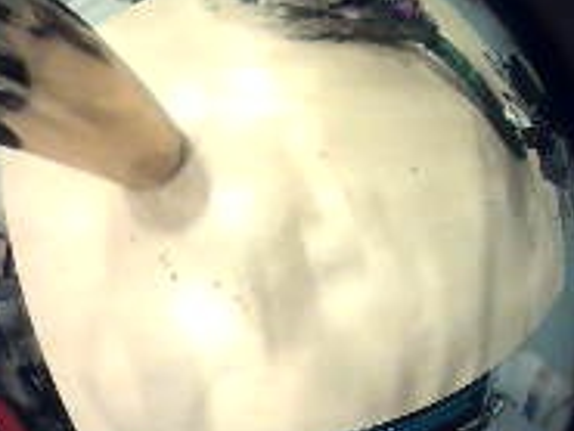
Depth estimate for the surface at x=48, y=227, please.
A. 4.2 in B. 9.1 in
B
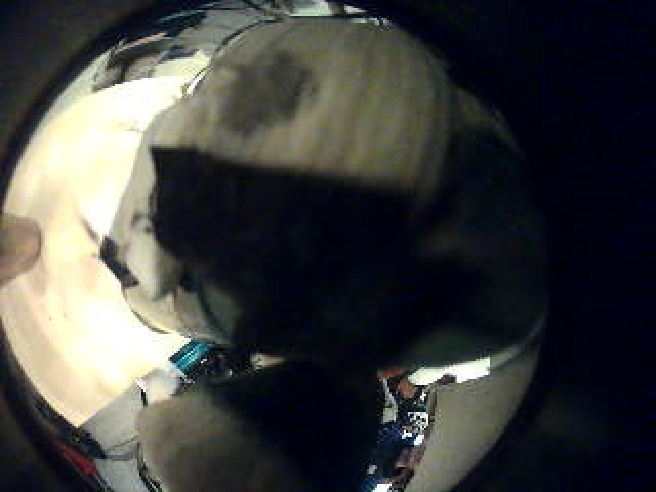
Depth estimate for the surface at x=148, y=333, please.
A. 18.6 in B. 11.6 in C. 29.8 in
B
